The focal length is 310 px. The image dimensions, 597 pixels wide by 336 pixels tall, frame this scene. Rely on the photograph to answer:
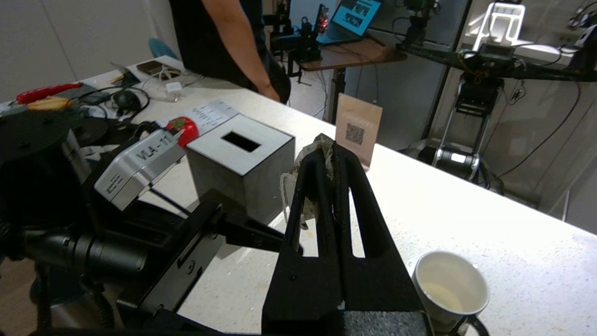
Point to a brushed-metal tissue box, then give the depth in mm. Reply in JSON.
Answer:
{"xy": [240, 162], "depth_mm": 501}

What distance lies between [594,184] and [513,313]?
32.68 inches

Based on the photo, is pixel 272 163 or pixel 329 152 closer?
pixel 329 152

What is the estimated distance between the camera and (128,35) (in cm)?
207.0

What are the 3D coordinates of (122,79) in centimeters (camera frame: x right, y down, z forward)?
(-60.5, -30.6, 107.5)

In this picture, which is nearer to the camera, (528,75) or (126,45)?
(528,75)

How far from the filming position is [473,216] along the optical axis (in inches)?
23.83

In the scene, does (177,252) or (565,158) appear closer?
(177,252)

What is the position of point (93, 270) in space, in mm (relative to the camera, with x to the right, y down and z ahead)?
(-139, 69, 211)

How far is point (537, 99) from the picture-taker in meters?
1.32

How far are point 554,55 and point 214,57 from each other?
4.229ft

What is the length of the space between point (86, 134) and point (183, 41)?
476 mm

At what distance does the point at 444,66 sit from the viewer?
149.4 cm

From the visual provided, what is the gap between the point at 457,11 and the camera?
1.37m

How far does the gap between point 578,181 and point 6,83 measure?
8.723ft

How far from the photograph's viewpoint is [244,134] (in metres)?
0.56

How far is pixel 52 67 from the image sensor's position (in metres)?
1.79

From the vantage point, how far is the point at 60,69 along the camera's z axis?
5.991ft
